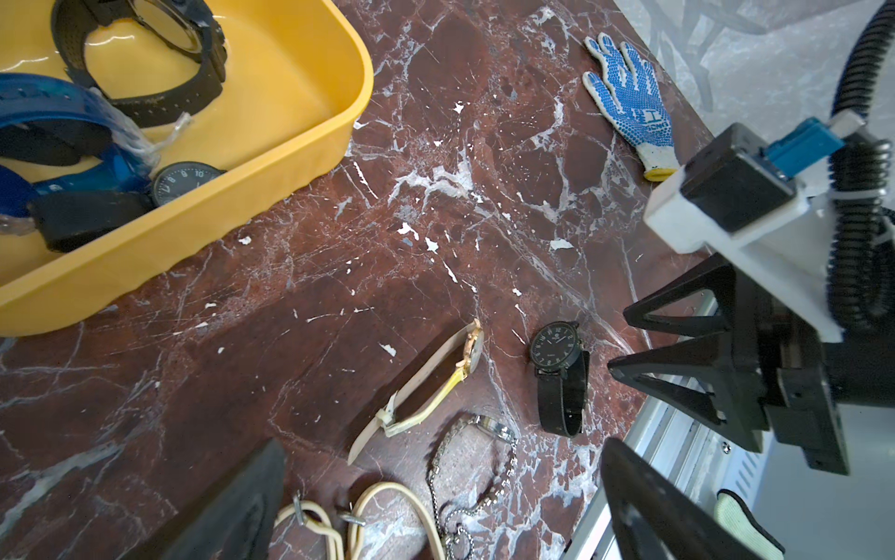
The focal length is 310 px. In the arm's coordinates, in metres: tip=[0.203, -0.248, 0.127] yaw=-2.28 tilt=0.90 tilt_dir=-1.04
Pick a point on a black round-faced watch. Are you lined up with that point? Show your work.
Black round-faced watch: pixel (561, 360)
Spot straight below the gripper: (378, 432)
Error right in the picture: about 0.124 m
Error up in the picture: about 0.042 m
Picture right, in the arm's axes = (cos(yaw), sin(yaw)) = (cos(-2.28), sin(-2.28)) = (-0.651, -0.759)
Picture up, in the arm's axes = (-sin(yaw), cos(yaw)) = (0.759, -0.651)
Move = error right * picture right + error up * picture up = 0.124 * (-0.651, -0.759) + 0.042 * (0.759, -0.651) = (-0.049, -0.121) m
New position = tip + move = (0.203, -0.248) + (-0.049, -0.121) = (0.154, -0.369) m
Distance to move = sqrt((-0.049)^2 + (-0.121)^2) = 0.131 m
Lined up (within 0.02 m)? 0.131 >= 0.02, so no
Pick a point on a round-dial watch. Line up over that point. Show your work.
Round-dial watch: pixel (184, 176)
Spot straight below the gripper: (378, 432)
Error right in the picture: about -0.126 m
Error up in the picture: about 0.134 m
Picture right, in the arm's axes = (cos(yaw), sin(yaw)) = (cos(-2.28), sin(-2.28)) = (-0.651, -0.759)
Picture up, in the arm's axes = (-sin(yaw), cos(yaw)) = (0.759, -0.651)
Move = error right * picture right + error up * picture up = -0.126 * (-0.651, -0.759) + 0.134 * (0.759, -0.651) = (0.184, 0.008) m
New position = tip + move = (0.203, -0.248) + (0.184, 0.008) = (0.387, -0.240) m
Distance to move = sqrt(0.184^2 + 0.008^2) = 0.184 m
Lined up before the move (within 0.02 m)? 0.184 >= 0.02, so no
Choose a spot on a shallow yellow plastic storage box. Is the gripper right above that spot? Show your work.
Shallow yellow plastic storage box: pixel (271, 133)
Spot straight below the gripper: (378, 432)
Error right in the picture: about -0.089 m
Error up in the picture: about 0.186 m
Picture right, in the arm's axes = (cos(yaw), sin(yaw)) = (cos(-2.28), sin(-2.28)) = (-0.651, -0.759)
Picture up, in the arm's axes = (-sin(yaw), cos(yaw)) = (0.759, -0.651)
Move = error right * picture right + error up * picture up = -0.089 * (-0.651, -0.759) + 0.186 * (0.759, -0.651) = (0.199, -0.054) m
New position = tip + move = (0.203, -0.248) + (0.199, -0.054) = (0.402, -0.302) m
Distance to move = sqrt(0.199^2 + (-0.054)^2) = 0.206 m
Lined up (within 0.02 m)? 0.206 >= 0.02, so no
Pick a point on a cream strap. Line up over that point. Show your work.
Cream strap: pixel (321, 528)
Spot straight below the gripper: (378, 432)
Error right in the picture: about -0.028 m
Error up in the picture: about -0.040 m
Picture right, in the arm's axes = (cos(yaw), sin(yaw)) = (cos(-2.28), sin(-2.28)) = (-0.651, -0.759)
Picture up, in the arm's axes = (-sin(yaw), cos(yaw)) = (0.759, -0.651)
Move = error right * picture right + error up * picture up = -0.028 * (-0.651, -0.759) + (-0.040) * (0.759, -0.651) = (-0.012, 0.047) m
New position = tip + move = (0.203, -0.248) + (-0.012, 0.047) = (0.191, -0.201) m
Distance to move = sqrt((-0.012)^2 + 0.047^2) = 0.049 m
Lined up before the move (within 0.02 m)? 0.049 >= 0.02, so no
